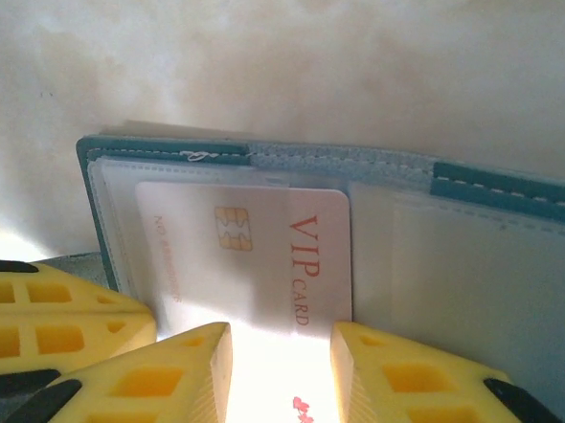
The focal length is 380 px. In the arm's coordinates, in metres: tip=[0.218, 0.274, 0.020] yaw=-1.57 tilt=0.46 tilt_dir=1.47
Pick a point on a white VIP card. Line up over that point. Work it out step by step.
White VIP card: pixel (254, 257)
Spot straight below the gripper: (292, 326)
Gap right in the image ≈ -0.010 m
Gap up in the image ≈ 0.018 m
Image right, in the arm's axes = (cos(yaw), sin(yaw)) = (cos(-1.57), sin(-1.57)) = (0.001, -1.000)
Image up, in the arm's axes = (-sin(yaw), cos(yaw)) = (1.000, 0.001)
Move = gap right × image right + gap up × image up = -0.010 × (0.001, -1.000) + 0.018 × (1.000, 0.001) = (0.018, 0.010) m
Goal = tip + move = (0.218, 0.274) + (0.018, 0.010) = (0.236, 0.284) m
Length of the move = √(0.018² + 0.010²) = 0.021 m
Lined up already (within 0.02 m)? 0.021 ≥ 0.02, so no
